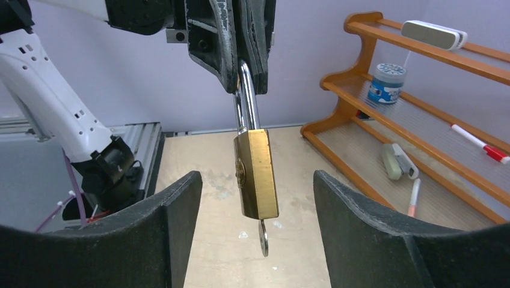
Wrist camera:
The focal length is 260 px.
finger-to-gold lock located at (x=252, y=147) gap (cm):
4
